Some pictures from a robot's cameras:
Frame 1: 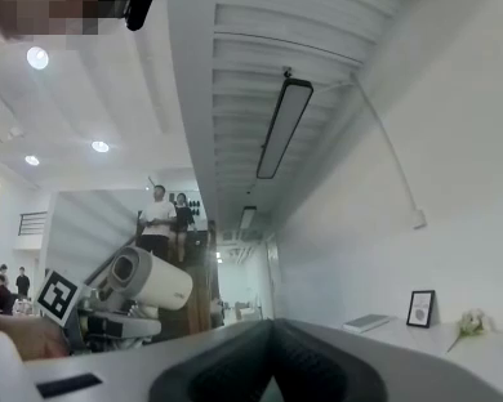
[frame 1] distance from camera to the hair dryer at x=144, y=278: 0.23 meters
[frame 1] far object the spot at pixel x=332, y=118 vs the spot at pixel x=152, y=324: the spot at pixel x=332, y=118
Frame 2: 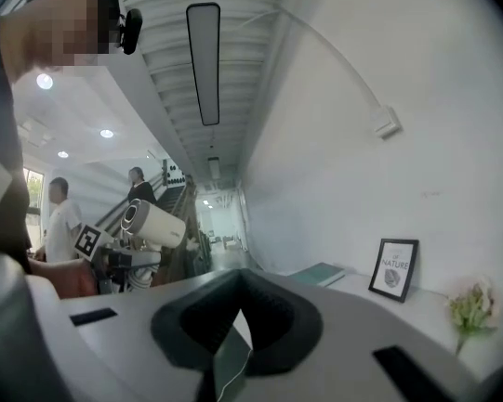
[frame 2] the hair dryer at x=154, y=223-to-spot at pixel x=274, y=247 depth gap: 1.65 meters
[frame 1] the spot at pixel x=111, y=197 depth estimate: 3.01 meters
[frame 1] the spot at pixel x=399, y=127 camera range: 1.01 meters
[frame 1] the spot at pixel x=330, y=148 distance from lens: 1.86 meters
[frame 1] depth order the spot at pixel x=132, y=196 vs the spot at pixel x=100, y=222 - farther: the spot at pixel x=132, y=196
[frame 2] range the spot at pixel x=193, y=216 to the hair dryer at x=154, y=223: 3.06 meters
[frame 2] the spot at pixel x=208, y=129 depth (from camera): 2.08 meters
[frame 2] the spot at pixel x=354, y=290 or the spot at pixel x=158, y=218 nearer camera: the spot at pixel x=158, y=218
